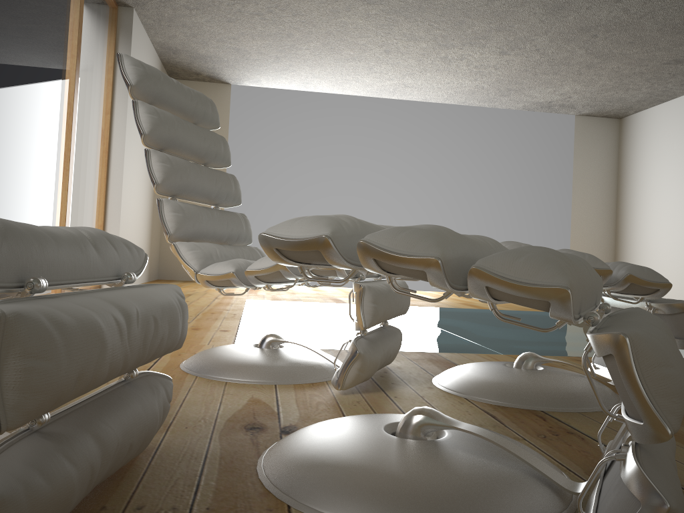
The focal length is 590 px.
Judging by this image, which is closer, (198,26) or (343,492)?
(343,492)

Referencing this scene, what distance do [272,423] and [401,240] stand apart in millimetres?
671

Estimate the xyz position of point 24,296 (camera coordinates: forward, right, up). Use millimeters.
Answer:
(702, -377, -68)

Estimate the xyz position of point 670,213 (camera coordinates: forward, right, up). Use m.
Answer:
(6.96, 3.86, 0.30)

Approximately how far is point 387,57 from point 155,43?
92.8 inches

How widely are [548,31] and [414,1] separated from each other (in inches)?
52.2

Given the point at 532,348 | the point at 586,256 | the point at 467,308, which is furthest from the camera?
the point at 467,308

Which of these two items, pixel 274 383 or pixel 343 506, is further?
pixel 274 383

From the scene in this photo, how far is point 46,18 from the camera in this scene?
3.56 metres

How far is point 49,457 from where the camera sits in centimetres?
68

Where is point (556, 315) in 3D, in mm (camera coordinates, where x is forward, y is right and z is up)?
(730, 265, -95)

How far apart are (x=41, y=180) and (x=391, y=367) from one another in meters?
2.69

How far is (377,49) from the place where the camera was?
5870 millimetres

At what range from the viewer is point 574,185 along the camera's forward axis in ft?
26.0

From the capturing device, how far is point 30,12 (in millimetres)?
3322

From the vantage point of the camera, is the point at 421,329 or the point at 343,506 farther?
the point at 421,329

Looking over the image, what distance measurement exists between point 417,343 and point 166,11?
3.98m

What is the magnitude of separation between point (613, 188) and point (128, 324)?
8264 mm

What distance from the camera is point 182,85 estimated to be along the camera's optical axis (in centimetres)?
209

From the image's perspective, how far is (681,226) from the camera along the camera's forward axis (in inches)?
266

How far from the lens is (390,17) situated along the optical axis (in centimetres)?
508

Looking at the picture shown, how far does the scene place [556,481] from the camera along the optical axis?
3.02 ft

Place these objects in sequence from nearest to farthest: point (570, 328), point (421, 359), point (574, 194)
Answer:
point (421, 359) → point (570, 328) → point (574, 194)
